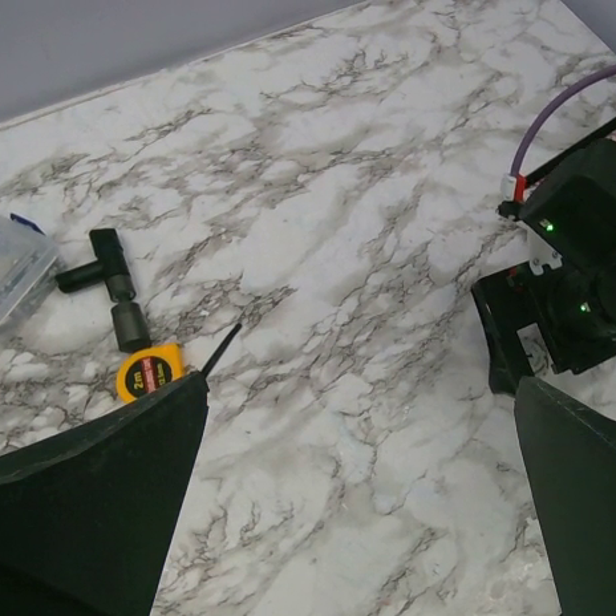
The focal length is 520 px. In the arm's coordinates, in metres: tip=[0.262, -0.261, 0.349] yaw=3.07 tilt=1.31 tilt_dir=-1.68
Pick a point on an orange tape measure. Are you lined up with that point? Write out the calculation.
Orange tape measure: pixel (149, 369)
Going straight down, the gripper lands at: (329, 506)
Offset right in the picture: about -0.162 m
Offset up in the picture: about 0.110 m
Picture right, in the arm's axes = (cos(yaw), sin(yaw)) = (cos(3.07), sin(3.07)) = (-0.997, 0.072)
Picture up, in the arm's axes = (-sin(yaw), cos(yaw)) = (-0.072, -0.997)
Move = offset right * picture right + offset up * picture up = -0.162 * (-0.997, 0.072) + 0.110 * (-0.072, -0.997) = (0.154, -0.121) m
Goal = tip + move = (0.262, -0.261) + (0.154, -0.121) = (0.416, -0.382) m
Distance to move = sqrt(0.154^2 + (-0.121)^2) = 0.196 m
Lined up (within 0.02 m)? 0.196 >= 0.02, so no
